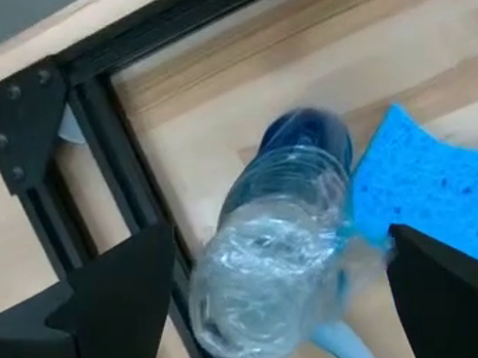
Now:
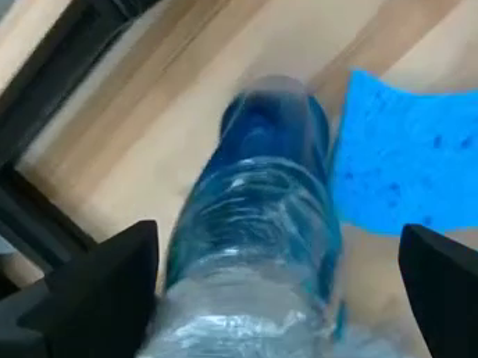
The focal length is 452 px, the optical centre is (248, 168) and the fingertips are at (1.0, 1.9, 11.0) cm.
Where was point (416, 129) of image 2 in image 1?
[429, 167]
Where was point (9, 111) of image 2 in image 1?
[133, 28]
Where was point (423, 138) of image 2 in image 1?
[434, 176]
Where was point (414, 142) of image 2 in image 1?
[426, 177]
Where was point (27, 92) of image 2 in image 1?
[156, 18]
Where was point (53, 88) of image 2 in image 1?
[179, 23]
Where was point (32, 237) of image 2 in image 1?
[103, 136]
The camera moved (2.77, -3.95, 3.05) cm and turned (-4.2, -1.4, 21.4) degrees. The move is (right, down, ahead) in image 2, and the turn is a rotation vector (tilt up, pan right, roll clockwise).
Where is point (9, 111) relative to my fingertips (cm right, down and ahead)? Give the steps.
Same point in image 1: (133, 28)
Lens distortion: small
Without the rotation = (133, 28) rotated by (4.2, 1.4, -21.4) degrees = (92, 44)
Disparity in x = 92 - 9 = 83 px
Pixels from centre = 92 - 248 = -156 px
Depth = (focal length × move right - pixels from centre × move ahead) / disparity = (452 × 2.77 - (-156) × 3.05) / 83 = (1252.04 - (-475.8)) / 83 = 1727.84 / 83 = 20.8 cm
Right of the camera = (x - centre x) × depth / focal length = (9 - 248) × 20.8 / 452 = -11.0 cm
Down from the camera = (y - centre y) × depth / focal length = (111 - 168) × 20.8 / 452 = -2.6 cm
From the fingertips = (right, down, depth) - fingertips = (-11.0, -2.6, 20.8) - (1.0, 1.9, 11.0) = (-12.0, -4.5, 9.8) cm
Between the fingers? no
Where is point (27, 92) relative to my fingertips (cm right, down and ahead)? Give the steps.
Same point in image 1: (156, 18)
Lens distortion: small
Without the rotation = (156, 18) rotated by (4.2, 1.4, -21.4) degrees = (110, 25)
Disparity in x = 110 - 27 = 83 px
Pixels from centre = 110 - 248 = -138 px
Depth = (focal length × move right - pixels from centre × move ahead) / disparity = (452 × 2.77 - (-138) × 3.05) / 83 = (1252.04 - (-420.9)) / 83 = 1672.94 / 83 = 20.2 cm
Right of the camera = (x - centre x) × depth / focal length = (27 - 248) × 20.2 / 452 = -9.9 cm
Down from the camera = (y - centre y) × depth / focal length = (92 - 168) × 20.2 / 452 = -3.4 cm
From the fingertips = (right, down, depth) - fingertips = (-9.9, -3.4, 20.2) - (1.0, 1.9, 11.0) = (-10.9, -5.3, 9.2) cm
Between the fingers? no
